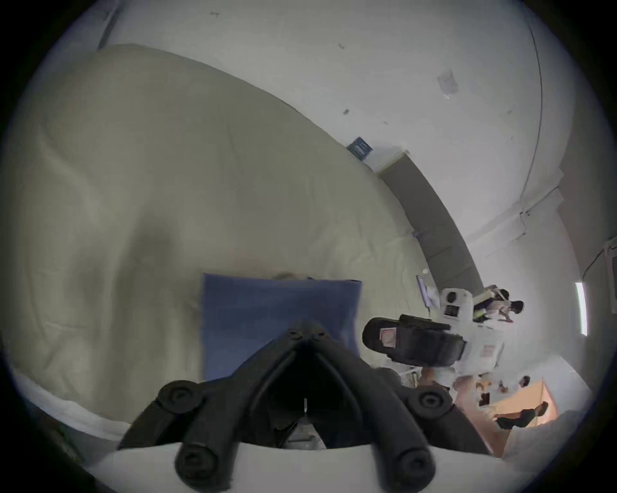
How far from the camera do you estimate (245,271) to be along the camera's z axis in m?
0.222

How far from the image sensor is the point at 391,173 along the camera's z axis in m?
1.257

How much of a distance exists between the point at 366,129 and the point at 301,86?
0.551 meters

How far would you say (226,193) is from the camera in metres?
0.253

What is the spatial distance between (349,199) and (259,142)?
0.340m

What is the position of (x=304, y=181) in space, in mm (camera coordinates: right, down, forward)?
(-11, -163, 434)

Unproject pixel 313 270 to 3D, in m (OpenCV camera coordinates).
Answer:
(0.008, 0.040, 0.312)

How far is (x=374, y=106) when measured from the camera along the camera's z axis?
90.4cm

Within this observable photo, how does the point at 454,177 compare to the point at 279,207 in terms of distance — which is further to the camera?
the point at 454,177

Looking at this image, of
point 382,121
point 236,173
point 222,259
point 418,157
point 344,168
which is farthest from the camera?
point 418,157

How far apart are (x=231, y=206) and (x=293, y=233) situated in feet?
0.385

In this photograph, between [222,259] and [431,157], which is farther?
[431,157]

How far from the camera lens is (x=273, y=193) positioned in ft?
1.084

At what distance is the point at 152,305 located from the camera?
0.423 ft

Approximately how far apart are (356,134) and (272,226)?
1.172 metres

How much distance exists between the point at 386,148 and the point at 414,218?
617 mm

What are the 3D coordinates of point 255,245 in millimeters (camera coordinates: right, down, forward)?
(-76, -3, 252)

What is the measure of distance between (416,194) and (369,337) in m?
1.229

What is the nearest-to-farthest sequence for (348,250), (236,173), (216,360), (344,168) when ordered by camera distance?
(216,360)
(236,173)
(348,250)
(344,168)

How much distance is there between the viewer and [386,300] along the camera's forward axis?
18.02 inches

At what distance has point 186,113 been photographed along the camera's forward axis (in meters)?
0.254

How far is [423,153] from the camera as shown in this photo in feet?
4.211

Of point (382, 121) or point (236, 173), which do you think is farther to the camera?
point (382, 121)
